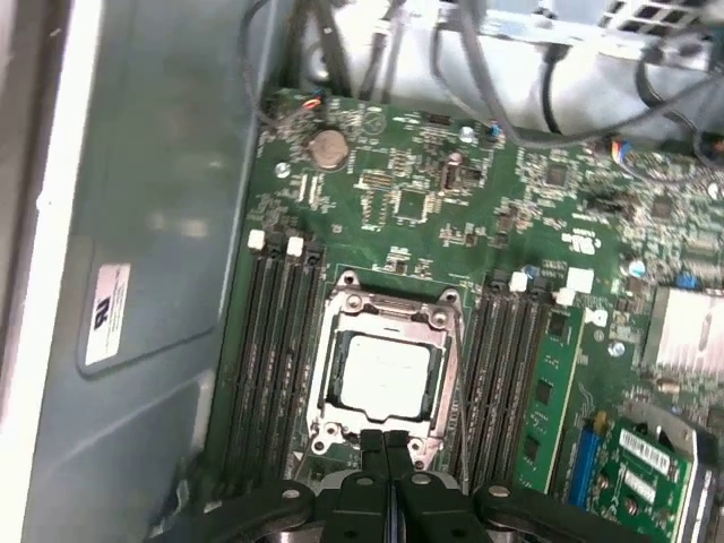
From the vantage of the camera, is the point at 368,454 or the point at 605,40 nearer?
the point at 368,454

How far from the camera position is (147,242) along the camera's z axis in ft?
0.508

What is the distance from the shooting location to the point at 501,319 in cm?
23.8

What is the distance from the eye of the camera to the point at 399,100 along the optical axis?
0.837 feet

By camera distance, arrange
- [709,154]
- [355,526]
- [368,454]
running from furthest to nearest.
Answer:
[709,154] > [368,454] > [355,526]

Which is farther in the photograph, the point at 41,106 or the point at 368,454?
the point at 368,454

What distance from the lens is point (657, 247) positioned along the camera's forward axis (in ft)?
0.780

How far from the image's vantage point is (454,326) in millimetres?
238

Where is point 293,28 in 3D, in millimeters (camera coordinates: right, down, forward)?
(-38, -142, 255)

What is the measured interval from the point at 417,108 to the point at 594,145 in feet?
0.319

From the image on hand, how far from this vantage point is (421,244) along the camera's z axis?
0.797 ft

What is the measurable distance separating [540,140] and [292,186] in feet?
0.435

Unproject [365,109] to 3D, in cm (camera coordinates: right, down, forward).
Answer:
(0.4, -9.1, 24.2)

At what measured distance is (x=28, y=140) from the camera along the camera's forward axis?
0.097m

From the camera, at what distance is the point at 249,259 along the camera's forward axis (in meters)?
0.246

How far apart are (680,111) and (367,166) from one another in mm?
166

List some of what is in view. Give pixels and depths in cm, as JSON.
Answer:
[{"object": "case wall", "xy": [148, 284], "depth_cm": 16.1}, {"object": "cpu cover", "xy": [451, 362], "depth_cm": 24.2}]

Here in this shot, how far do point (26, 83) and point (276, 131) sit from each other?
0.155m
